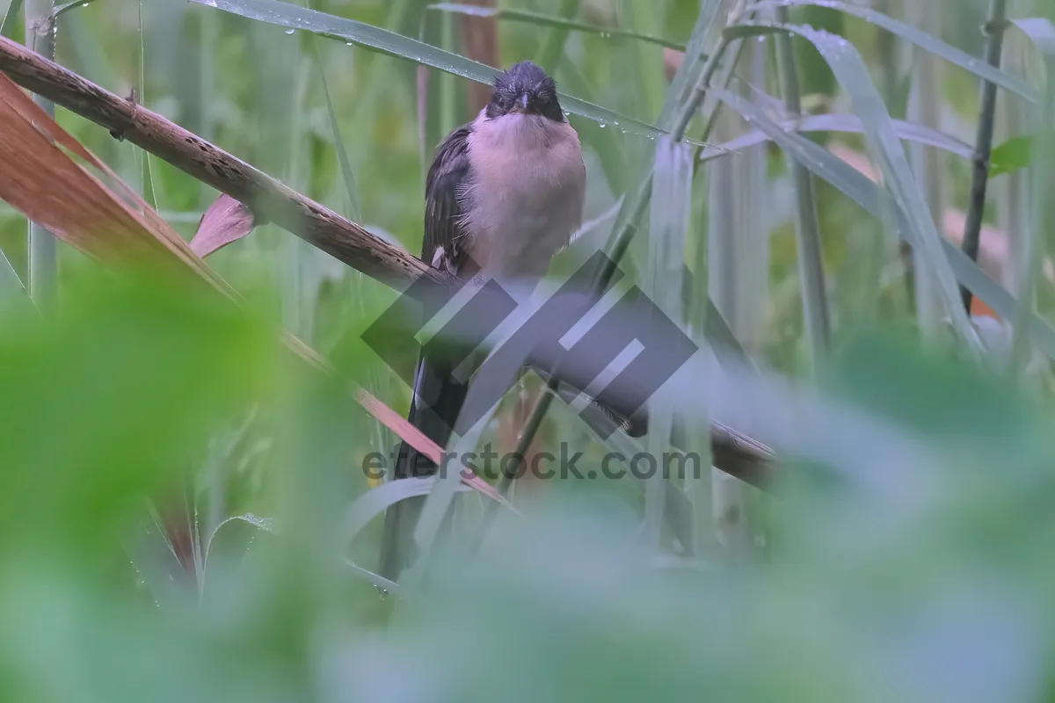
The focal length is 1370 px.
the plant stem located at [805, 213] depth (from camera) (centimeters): 87.8
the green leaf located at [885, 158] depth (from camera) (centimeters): 74.0
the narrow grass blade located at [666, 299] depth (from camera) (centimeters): 68.6
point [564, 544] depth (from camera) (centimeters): 35.7
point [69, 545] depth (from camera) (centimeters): 35.4
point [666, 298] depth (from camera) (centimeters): 68.5
